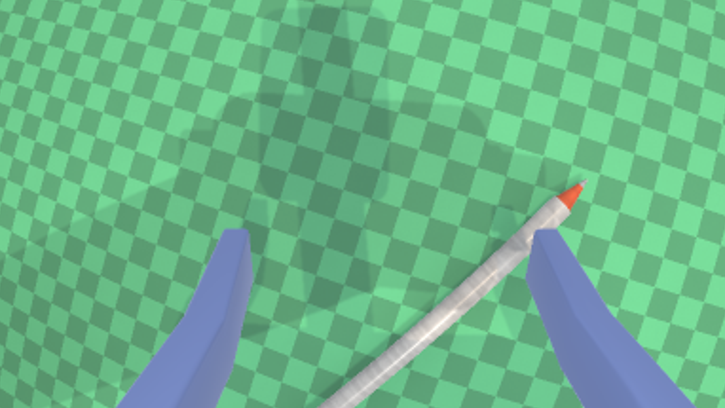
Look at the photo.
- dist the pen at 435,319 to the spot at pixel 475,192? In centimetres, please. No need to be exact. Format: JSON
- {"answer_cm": 4}
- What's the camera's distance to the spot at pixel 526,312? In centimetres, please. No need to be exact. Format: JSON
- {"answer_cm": 17}
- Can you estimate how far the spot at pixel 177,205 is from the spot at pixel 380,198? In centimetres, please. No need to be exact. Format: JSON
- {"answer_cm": 7}
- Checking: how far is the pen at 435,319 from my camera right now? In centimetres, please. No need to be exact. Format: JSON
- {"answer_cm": 16}
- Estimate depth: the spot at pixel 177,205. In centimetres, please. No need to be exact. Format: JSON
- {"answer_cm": 18}
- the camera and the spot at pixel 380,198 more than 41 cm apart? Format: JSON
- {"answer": false}
